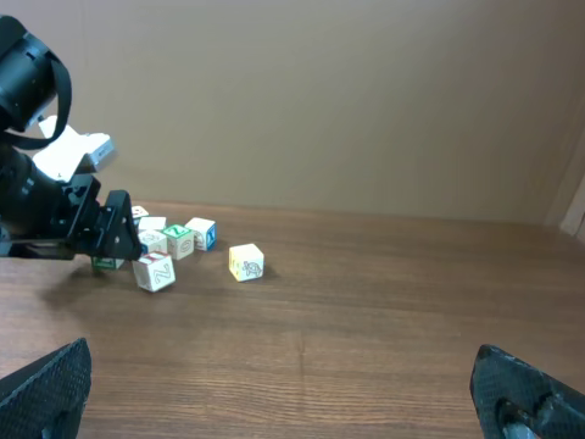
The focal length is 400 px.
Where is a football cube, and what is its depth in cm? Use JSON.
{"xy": [202, 226], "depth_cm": 49.2}
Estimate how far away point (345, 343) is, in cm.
36.8
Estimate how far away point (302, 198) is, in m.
0.65
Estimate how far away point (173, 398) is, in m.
0.30
